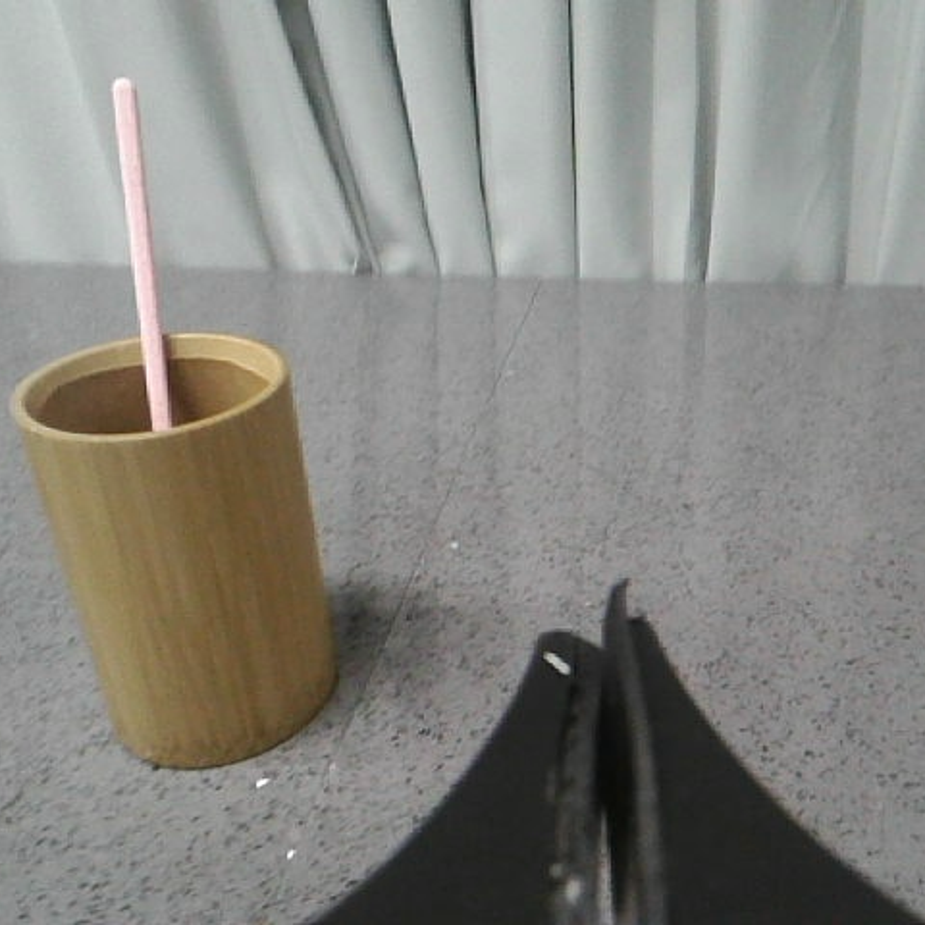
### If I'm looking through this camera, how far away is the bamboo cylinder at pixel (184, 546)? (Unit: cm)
28.8 cm.

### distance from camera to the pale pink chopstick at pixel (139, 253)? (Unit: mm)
330 mm.

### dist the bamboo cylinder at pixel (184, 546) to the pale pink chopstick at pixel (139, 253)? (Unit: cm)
11.0 cm.

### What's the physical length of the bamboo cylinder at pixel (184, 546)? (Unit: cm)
14.9 cm.

